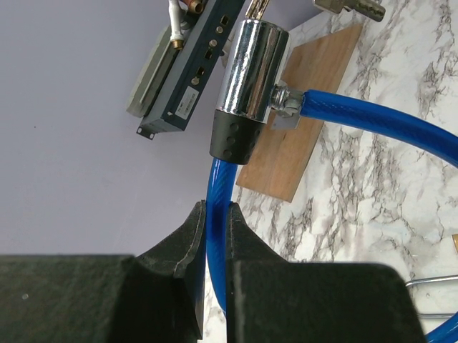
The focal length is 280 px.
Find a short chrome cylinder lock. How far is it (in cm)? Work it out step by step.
Pixel: (252, 89)
Edges: (243, 163), (279, 27)
Apparent span = √((279 − 243)² + (163 − 27)²) = 141 px
Actual span ≈ 5.9 cm
Depth = focal length × actual span / apparent span = 280 × 5.9 / 141 = 11.7 cm
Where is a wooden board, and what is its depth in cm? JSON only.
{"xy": [318, 62], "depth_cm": 69.7}
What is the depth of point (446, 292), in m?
0.336
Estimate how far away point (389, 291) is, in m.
0.032
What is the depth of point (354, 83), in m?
0.591
